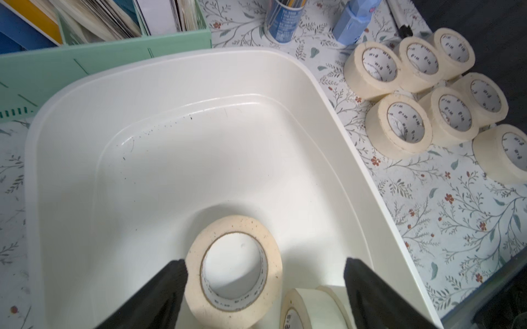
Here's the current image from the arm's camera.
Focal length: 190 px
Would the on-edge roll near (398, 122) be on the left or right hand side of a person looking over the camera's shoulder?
right

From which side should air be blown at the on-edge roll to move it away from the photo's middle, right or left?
left

